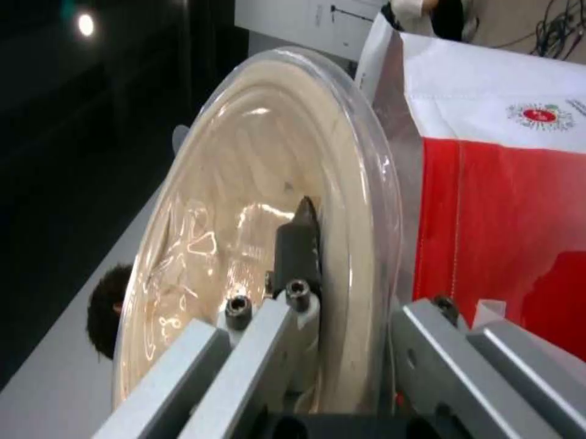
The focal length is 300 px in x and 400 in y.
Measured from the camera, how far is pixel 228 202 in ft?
0.61

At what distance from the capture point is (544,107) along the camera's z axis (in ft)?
0.81

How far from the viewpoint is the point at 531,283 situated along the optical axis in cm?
19.4

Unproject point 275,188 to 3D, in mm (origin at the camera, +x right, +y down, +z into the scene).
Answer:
(-10, -14, 163)

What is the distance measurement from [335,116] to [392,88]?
287 mm

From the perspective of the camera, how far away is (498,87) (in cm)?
27.8

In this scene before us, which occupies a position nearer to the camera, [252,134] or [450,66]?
[252,134]

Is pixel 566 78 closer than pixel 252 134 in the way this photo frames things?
No

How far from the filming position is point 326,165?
12.1 centimetres

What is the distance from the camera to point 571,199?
0.644ft

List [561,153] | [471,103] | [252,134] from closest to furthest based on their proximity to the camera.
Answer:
[252,134], [561,153], [471,103]

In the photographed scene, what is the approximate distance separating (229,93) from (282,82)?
0.04 m

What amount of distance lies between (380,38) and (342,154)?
1.073 feet

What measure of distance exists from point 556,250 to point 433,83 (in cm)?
15.8

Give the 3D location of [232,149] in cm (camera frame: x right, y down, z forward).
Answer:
(-3.5, -3.2, 17.5)

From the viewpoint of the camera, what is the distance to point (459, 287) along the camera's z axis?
0.637 ft

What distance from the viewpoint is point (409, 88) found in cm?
29.0

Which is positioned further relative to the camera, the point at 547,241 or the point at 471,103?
the point at 471,103

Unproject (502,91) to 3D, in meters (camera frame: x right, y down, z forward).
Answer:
(0.194, -0.091, 0.272)

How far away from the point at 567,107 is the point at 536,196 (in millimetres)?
94

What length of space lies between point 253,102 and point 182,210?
79 millimetres

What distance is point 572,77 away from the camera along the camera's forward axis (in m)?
0.28

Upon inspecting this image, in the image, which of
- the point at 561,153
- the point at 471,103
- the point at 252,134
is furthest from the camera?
the point at 471,103
